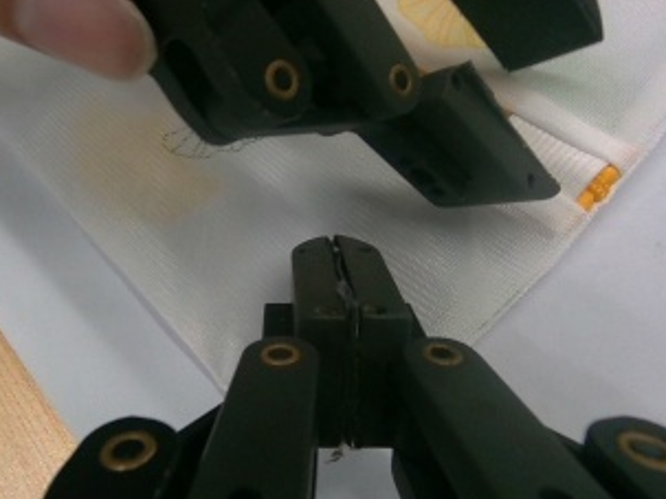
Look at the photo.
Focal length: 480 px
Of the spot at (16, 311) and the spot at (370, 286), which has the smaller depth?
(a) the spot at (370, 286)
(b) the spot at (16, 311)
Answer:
(a)
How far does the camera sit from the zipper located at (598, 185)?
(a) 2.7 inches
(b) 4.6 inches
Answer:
(b)
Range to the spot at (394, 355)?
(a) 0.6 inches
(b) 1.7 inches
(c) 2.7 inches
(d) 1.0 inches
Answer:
(c)
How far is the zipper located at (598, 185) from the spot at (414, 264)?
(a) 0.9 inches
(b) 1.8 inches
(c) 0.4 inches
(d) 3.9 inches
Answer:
(b)
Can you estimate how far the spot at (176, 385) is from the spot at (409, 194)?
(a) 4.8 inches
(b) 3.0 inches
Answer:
(b)
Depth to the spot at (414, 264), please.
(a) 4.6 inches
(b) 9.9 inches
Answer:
(a)
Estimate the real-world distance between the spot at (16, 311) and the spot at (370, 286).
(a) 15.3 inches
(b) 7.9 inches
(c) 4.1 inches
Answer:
(c)
